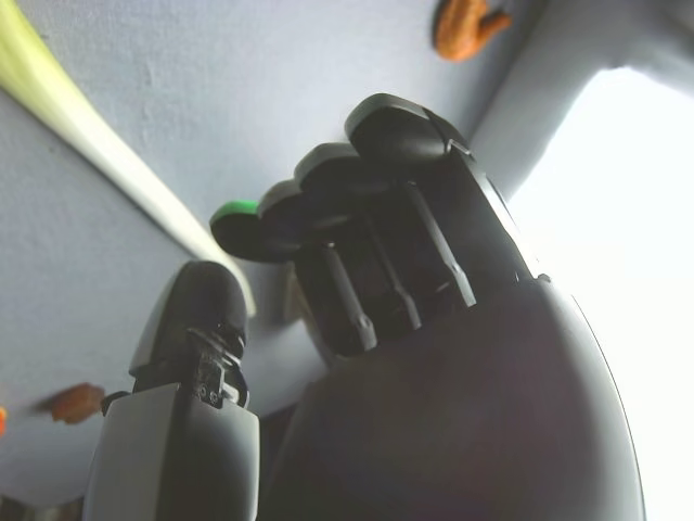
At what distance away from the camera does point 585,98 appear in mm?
331

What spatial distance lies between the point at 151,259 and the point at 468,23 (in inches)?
13.66

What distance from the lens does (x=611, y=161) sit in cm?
35.0

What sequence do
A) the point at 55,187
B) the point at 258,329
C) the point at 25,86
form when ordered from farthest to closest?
1. the point at 258,329
2. the point at 55,187
3. the point at 25,86

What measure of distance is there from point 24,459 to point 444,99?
69.4cm

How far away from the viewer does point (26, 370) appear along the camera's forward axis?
1.143 ft

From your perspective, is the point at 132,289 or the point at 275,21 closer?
the point at 275,21

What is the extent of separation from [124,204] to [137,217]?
1.6 cm

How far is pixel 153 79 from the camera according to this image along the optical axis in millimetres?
221

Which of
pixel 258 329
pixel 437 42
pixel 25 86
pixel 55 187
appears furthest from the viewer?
pixel 258 329

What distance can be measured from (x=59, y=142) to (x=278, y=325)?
14.55 inches

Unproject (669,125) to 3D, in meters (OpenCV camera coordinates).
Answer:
(0.258, -0.131, 0.303)

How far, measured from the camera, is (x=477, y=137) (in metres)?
0.434

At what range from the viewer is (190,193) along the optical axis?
0.295 m

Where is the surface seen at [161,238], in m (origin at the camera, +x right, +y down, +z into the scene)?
(-0.185, -0.034, 0.315)

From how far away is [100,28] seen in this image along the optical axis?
0.618 feet

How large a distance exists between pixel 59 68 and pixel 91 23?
1.20 inches

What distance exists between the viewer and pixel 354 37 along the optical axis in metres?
0.268

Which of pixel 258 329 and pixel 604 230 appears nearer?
pixel 604 230

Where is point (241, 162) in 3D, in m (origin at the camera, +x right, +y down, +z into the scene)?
(-0.108, -0.096, 0.298)

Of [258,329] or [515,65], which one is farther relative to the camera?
[258,329]

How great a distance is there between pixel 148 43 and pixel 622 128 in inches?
15.13

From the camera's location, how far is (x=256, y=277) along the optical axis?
16.92 inches
